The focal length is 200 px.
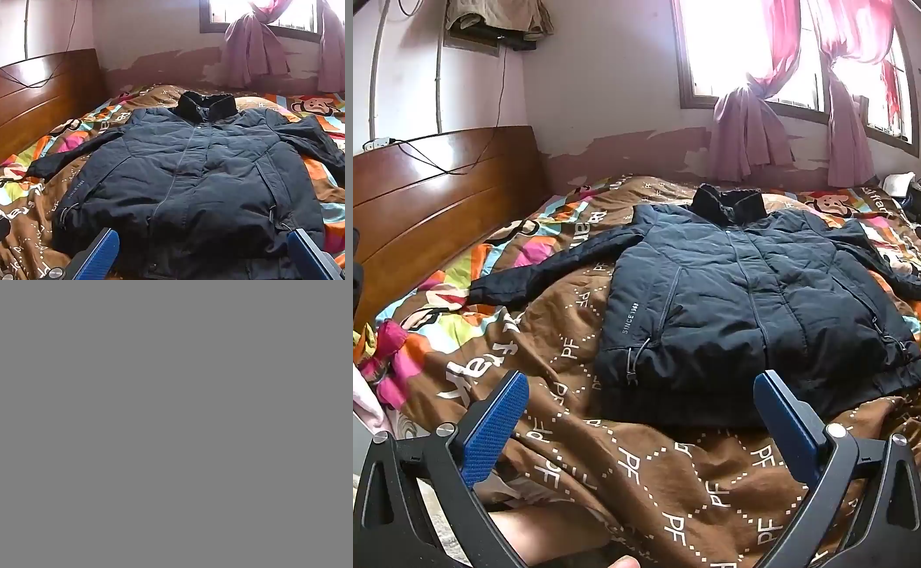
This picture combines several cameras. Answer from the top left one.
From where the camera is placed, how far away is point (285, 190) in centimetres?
31.8

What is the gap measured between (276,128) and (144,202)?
434 mm

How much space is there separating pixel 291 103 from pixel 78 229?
1239 mm

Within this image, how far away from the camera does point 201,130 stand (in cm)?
66.2

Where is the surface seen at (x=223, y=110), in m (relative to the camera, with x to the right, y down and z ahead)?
(0.187, -0.113, 0.730)

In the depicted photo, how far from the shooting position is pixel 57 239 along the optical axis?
30.1cm

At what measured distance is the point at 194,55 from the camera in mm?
1400

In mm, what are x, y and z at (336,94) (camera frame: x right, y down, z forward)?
(1129, -385, 1053)

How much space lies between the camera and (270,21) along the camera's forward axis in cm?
114.9

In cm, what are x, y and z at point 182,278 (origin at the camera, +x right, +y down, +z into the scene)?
(0.8, 19.5, 23.6)

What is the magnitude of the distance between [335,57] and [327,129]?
733mm

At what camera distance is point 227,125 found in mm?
656

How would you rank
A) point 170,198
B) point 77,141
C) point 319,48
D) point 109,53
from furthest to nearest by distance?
point 109,53 → point 319,48 → point 77,141 → point 170,198

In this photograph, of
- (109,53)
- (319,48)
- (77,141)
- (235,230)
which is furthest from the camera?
(109,53)

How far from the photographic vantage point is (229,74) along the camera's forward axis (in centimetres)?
130.9

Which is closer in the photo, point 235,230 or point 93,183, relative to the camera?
point 235,230

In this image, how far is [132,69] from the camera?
1564 millimetres

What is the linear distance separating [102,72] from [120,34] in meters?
0.371

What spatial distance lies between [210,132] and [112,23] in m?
1.407

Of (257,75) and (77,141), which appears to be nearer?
(77,141)

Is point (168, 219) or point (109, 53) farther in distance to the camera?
point (109, 53)

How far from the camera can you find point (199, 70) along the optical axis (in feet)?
4.702

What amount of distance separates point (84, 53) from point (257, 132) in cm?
141.1
